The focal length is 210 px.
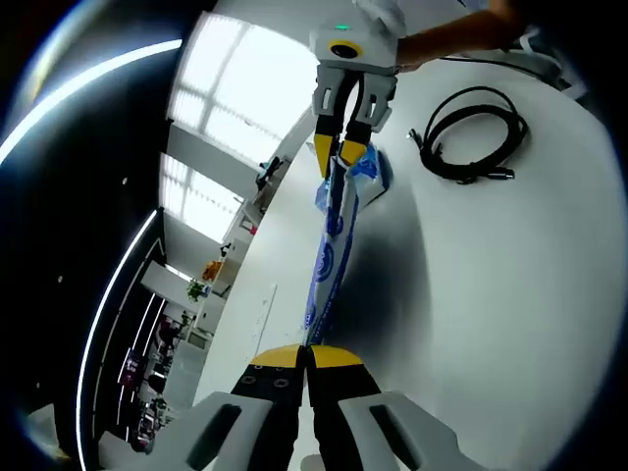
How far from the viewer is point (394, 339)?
14.8cm

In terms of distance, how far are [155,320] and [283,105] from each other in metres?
5.720

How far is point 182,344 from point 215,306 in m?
1.915

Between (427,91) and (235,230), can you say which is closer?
(427,91)

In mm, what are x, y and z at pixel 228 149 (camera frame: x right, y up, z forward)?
(-1198, 1424, 2609)

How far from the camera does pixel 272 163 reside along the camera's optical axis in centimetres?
220.9

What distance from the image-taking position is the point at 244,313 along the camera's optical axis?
552 mm

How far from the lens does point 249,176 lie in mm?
2891

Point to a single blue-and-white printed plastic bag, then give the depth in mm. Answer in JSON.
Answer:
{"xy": [330, 260], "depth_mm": 142}

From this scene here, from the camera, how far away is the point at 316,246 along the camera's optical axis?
0.366 metres

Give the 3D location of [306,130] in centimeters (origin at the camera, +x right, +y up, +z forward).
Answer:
(-4.9, 135.7, 214.7)

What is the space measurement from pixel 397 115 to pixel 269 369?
465 mm

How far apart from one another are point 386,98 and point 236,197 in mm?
3554

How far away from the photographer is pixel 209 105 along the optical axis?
2036mm

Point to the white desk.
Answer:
(510,294)

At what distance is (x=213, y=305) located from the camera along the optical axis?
9.847ft

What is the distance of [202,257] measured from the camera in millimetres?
5060

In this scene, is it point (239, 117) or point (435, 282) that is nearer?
point (435, 282)

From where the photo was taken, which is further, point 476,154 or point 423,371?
point 476,154
